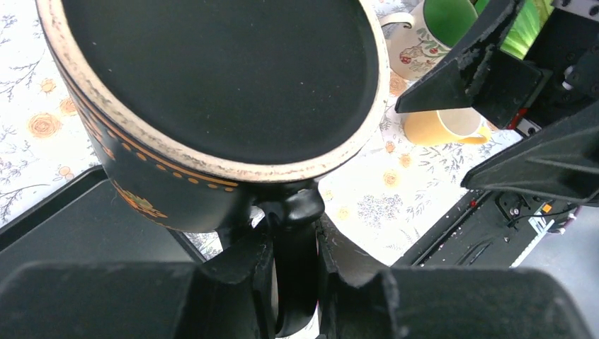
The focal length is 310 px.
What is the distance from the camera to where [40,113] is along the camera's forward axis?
0.398 m

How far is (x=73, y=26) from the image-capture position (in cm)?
7.8

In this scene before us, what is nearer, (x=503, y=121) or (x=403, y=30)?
(x=503, y=121)

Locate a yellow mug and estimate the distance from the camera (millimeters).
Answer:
(441, 127), 445 millimeters

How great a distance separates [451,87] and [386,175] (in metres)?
0.277

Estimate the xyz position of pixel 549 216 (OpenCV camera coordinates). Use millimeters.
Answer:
(485, 91, 582)

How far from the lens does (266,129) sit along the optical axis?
9.4cm

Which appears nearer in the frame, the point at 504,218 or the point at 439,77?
the point at 439,77

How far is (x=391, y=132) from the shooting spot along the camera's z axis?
525mm

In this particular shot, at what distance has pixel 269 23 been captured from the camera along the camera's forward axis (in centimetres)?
10.7

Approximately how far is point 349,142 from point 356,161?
0.408 metres

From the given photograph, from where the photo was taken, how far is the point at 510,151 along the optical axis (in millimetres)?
172

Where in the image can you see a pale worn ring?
(211, 71)

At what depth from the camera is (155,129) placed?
0.261 ft

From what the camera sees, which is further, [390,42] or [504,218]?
[504,218]

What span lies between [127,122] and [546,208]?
735 mm

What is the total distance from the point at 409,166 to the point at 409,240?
125 millimetres

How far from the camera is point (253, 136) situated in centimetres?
9.1

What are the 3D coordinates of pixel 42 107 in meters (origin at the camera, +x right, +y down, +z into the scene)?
(-0.340, -0.081, 0.400)
